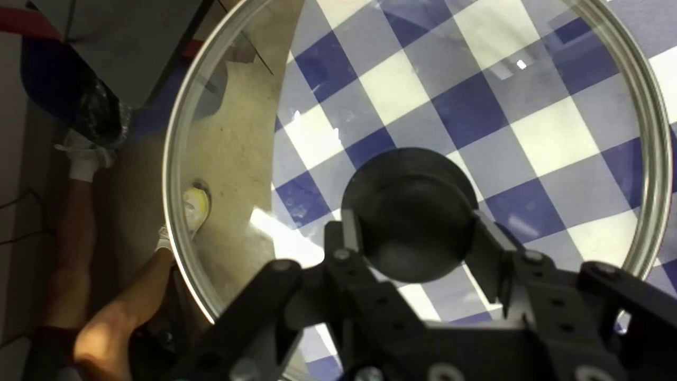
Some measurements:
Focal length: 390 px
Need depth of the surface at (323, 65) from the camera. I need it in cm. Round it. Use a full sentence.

The depth of the surface at (323, 65) is 32 cm.

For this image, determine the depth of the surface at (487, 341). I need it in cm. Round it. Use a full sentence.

Relative to the camera, the surface at (487, 341) sits at a depth of 9 cm.

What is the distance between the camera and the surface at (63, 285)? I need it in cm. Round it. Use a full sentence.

The distance from the camera to the surface at (63, 285) is 110 cm.

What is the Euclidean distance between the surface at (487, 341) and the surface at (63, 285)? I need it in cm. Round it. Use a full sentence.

Between the surface at (487, 341) and the surface at (63, 285), the distance is 132 cm.

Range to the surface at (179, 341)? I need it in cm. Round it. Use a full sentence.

The camera is separated from the surface at (179, 341) by 116 cm.

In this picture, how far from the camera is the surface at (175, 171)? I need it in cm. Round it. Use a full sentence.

The range from the camera to the surface at (175, 171) is 20 cm.

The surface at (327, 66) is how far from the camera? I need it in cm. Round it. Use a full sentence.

The surface at (327, 66) appears at a camera distance of 32 cm.

